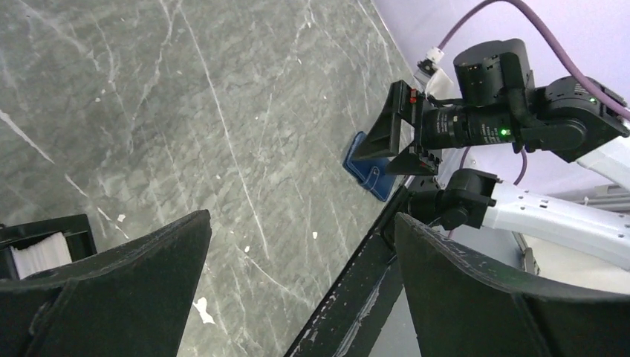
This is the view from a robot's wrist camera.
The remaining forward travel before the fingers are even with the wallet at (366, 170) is 11 in.
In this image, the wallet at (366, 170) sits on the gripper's right.
